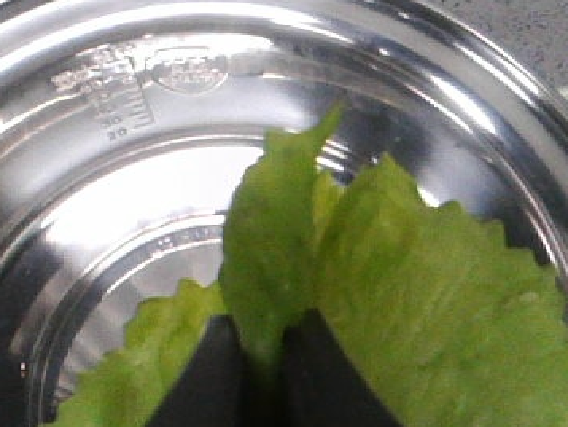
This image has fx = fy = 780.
Q1. What depth would a depth sensor at the camera report for point (121, 147)?
[A] 186 mm
[B] 459 mm
[C] 292 mm
[D] 119 mm
A1. C

Q2. What is the distance between point (389, 317) and point (134, 177), measured point to point?
[A] 385 mm
[B] 179 mm
A2. B

Q3. Which of point (272, 321) and point (567, 330) is at the greater distance from the camera?
[A] point (567, 330)
[B] point (272, 321)
A3. A

Q4. Point (291, 214) and point (107, 360): which is further from the camera?
[A] point (107, 360)
[B] point (291, 214)
A4. A

